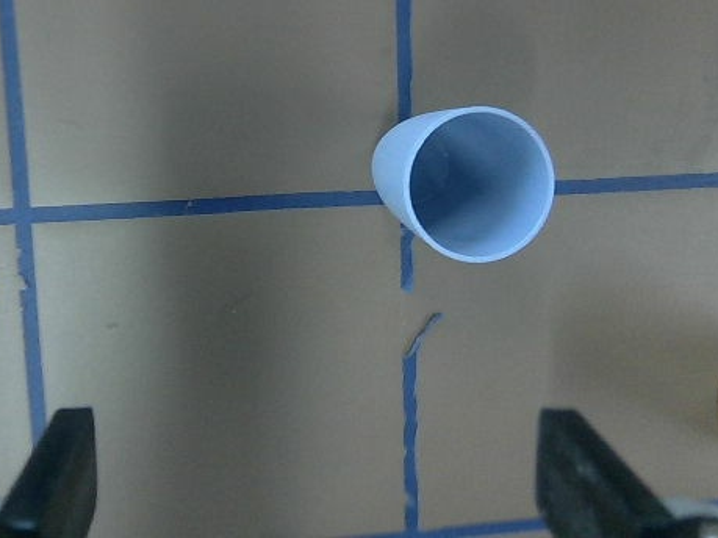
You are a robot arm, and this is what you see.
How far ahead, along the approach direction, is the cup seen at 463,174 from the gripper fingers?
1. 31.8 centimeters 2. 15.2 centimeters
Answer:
1. 31.8 centimeters
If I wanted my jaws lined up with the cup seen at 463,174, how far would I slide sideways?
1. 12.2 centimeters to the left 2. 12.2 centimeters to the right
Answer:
2. 12.2 centimeters to the right
